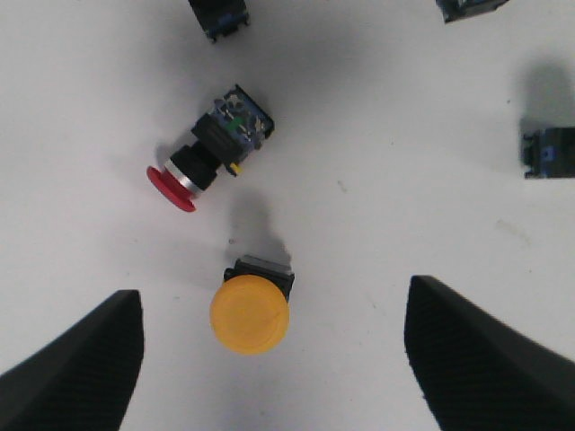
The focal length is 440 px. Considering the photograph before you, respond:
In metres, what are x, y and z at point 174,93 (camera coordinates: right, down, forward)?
(-0.075, -0.067, 0.291)

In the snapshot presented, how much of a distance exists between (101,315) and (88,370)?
1.4 centimetres

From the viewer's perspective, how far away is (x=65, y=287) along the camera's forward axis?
294 millimetres

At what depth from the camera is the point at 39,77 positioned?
29.5 cm

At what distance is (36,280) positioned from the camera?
0.30 meters

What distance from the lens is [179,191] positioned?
0.26 metres

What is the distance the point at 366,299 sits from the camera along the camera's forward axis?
0.939 ft

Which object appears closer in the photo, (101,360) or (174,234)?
(101,360)

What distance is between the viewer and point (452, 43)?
0.932 ft

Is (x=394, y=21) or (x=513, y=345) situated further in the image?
(x=394, y=21)

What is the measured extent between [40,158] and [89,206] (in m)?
0.05

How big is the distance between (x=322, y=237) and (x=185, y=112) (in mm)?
122

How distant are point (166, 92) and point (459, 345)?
0.25m

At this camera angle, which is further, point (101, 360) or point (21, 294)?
point (21, 294)

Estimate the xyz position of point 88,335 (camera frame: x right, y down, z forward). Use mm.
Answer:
(-38, 27, 84)

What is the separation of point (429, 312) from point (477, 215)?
0.670 ft

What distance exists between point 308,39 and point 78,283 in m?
0.22

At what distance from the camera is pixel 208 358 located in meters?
0.29

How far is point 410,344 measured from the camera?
0.11 m

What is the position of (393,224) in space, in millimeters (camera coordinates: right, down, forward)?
(69, 19, 286)

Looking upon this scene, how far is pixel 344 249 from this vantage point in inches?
11.30
